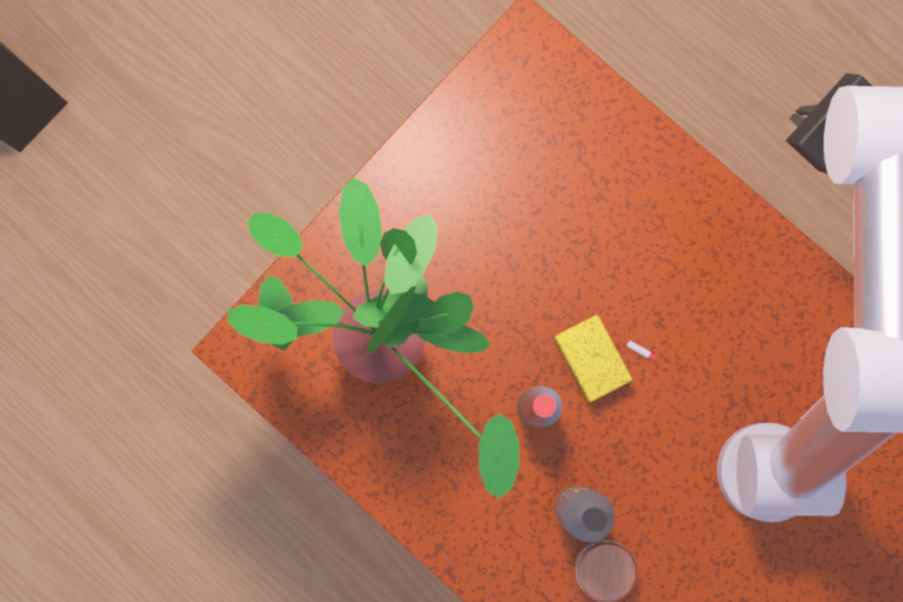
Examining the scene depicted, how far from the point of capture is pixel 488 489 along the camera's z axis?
124.5cm

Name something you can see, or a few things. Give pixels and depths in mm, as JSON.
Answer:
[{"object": "battery", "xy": [641, 350], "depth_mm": 1603}, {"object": "sponge", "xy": [593, 358], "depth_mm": 1575}]

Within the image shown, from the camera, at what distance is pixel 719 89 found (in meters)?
2.29

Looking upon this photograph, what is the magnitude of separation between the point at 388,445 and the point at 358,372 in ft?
0.51

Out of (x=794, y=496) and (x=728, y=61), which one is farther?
(x=728, y=61)

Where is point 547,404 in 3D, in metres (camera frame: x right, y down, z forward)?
(0.128, 0.138, 1.460)

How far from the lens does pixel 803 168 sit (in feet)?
7.46

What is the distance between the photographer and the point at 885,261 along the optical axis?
1126 millimetres

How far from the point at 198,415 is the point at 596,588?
0.99m

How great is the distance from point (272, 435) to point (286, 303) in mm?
845

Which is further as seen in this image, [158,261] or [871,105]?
[158,261]

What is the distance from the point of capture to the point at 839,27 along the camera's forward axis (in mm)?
2308

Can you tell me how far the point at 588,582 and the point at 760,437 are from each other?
1.033 feet

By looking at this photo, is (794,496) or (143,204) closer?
(794,496)

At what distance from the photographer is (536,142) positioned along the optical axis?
5.406ft

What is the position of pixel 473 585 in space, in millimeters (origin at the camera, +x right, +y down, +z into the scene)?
(32, 407, 1575)

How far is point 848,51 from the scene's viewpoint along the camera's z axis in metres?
2.30

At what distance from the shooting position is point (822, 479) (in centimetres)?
134.1
